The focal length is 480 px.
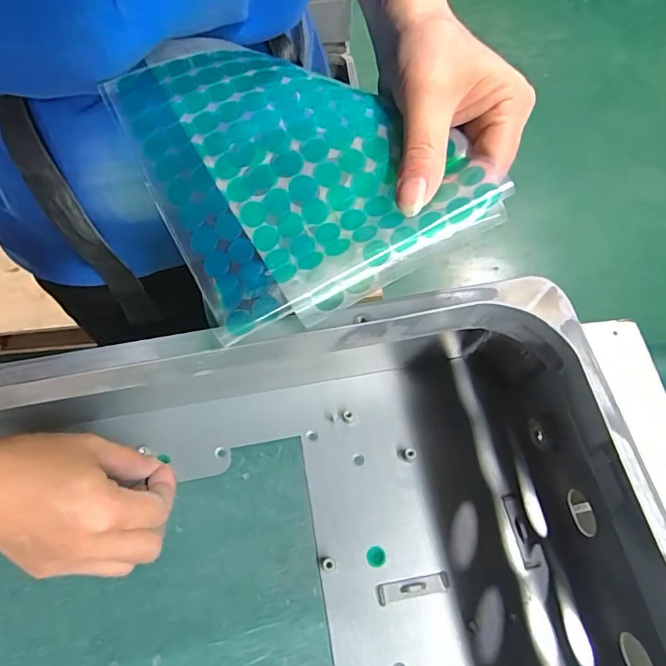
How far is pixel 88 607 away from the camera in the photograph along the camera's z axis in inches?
11.30

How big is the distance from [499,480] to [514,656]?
9.7 centimetres

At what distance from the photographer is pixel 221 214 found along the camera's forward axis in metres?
0.222

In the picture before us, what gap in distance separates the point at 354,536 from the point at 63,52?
11.83 inches

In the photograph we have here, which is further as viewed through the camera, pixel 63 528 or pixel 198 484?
pixel 198 484

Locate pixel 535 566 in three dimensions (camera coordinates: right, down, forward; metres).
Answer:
(0.124, 0.143, 0.290)

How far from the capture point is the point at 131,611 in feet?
0.943

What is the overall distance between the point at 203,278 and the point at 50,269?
28.5 cm

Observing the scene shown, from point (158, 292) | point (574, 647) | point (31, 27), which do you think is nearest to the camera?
point (31, 27)

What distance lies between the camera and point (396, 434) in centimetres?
32.6

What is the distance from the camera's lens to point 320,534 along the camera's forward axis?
0.989ft

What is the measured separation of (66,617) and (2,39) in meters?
0.307

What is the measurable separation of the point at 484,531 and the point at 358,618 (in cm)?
9.3

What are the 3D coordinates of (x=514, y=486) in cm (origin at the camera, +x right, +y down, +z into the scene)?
(11.8, 10.0, 31.0)

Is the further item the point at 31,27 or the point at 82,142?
the point at 82,142

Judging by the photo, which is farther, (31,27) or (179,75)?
(179,75)

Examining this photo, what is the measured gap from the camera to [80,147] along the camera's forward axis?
12.64 inches

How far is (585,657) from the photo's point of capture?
270 mm

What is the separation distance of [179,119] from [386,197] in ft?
0.349

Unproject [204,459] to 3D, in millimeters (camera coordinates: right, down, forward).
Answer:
(-87, 86, 322)

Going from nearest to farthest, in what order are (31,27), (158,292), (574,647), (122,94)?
(31,27)
(122,94)
(574,647)
(158,292)

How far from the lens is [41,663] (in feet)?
0.901

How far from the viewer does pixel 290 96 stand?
232 millimetres
